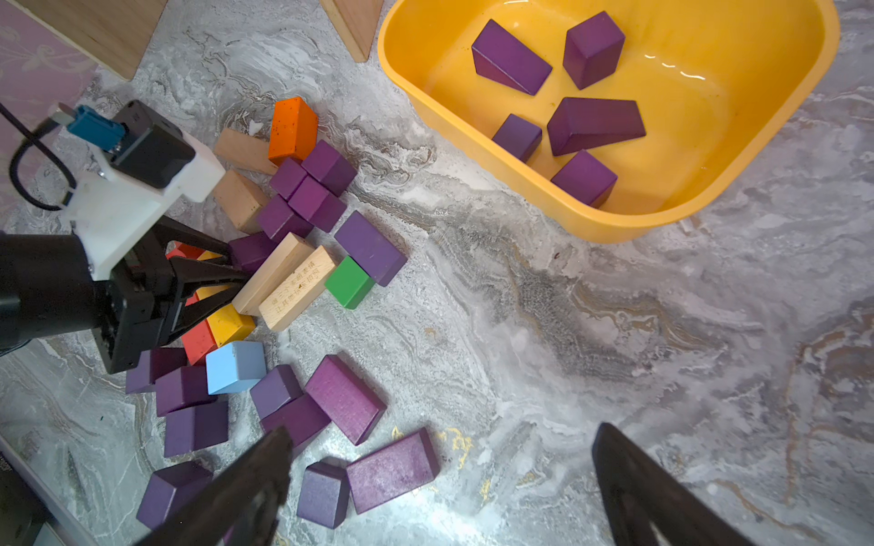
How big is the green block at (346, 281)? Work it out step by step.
Actual size ~ 3.2 cm
Edges: (335, 270), (363, 298)
Size in the image = sqrt((363 - 335)**2 + (298 - 270)**2) = 40 px
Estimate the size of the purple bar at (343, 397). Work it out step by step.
Actual size ~ 6.0 cm
Edges: (316, 368), (372, 427)
Size in the image = sqrt((372 - 316)**2 + (427 - 368)**2) = 81 px
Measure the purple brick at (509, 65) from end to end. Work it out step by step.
Actual size ~ 6.4 cm
Edges: (476, 39), (539, 88)
Size in the image = sqrt((539 - 476)**2 + (88 - 39)**2) = 80 px
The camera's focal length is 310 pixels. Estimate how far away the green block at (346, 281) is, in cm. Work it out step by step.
Distance from the camera = focal length * actual size / size in the image = 310 * 3.2 / 40 = 24.8 cm
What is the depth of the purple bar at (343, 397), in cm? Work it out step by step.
Distance from the camera = focal length * actual size / size in the image = 310 * 6.0 / 81 = 23.0 cm
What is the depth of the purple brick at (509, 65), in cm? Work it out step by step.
Distance from the camera = focal length * actual size / size in the image = 310 * 6.4 / 80 = 24.8 cm
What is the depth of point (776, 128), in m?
0.14
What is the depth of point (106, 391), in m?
0.31
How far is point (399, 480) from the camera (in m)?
0.20
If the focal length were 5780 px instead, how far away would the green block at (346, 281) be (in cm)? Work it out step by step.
Distance from the camera = focal length * actual size / size in the image = 5780 * 3.2 / 40 = 462.4 cm
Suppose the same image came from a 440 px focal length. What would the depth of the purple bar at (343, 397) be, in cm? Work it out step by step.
Distance from the camera = focal length * actual size / size in the image = 440 * 6.0 / 81 = 32.6 cm
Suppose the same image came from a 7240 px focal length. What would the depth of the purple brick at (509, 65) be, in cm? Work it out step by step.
Distance from the camera = focal length * actual size / size in the image = 7240 * 6.4 / 80 = 579.2 cm
